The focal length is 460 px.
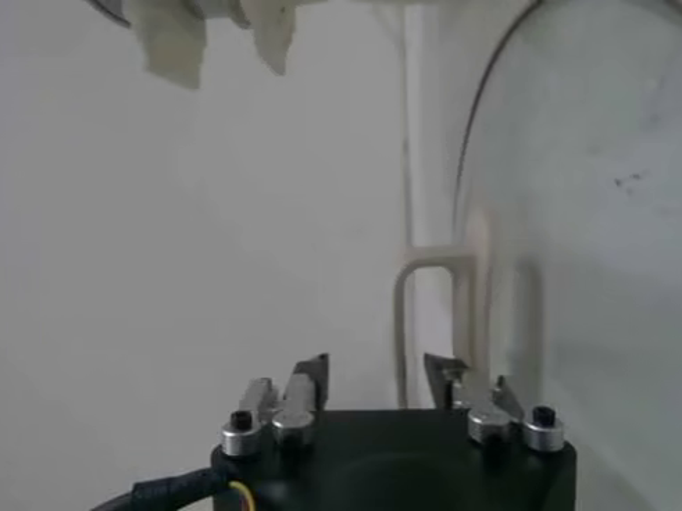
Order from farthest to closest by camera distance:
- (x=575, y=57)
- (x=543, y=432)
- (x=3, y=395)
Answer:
1. (x=3, y=395)
2. (x=575, y=57)
3. (x=543, y=432)

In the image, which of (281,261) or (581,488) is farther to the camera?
(281,261)

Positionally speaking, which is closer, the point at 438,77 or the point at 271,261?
the point at 438,77

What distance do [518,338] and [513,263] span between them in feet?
0.140

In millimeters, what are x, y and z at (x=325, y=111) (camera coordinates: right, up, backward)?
(-20, 186, -595)

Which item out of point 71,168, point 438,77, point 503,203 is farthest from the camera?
point 71,168

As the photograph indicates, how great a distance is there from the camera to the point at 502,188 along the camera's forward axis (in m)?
0.247

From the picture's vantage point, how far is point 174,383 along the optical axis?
652mm

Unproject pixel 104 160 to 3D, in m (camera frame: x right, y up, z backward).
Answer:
(-0.311, 0.125, -0.609)

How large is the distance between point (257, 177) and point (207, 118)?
0.321 ft

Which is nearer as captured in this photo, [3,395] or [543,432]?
[543,432]

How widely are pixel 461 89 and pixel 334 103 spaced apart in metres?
0.293

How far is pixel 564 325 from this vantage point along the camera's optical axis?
189mm

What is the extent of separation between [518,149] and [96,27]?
58.5 centimetres

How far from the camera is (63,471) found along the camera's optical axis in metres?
0.676

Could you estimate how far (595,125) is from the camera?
0.157 meters

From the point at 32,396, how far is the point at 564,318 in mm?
735

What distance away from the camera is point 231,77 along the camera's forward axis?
59.0 centimetres

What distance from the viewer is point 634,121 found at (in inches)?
5.41

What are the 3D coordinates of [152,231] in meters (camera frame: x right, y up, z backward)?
(-0.254, 0.033, -0.621)

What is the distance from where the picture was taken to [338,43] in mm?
582

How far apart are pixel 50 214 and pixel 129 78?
8.33 inches

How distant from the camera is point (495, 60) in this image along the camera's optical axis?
0.243 m
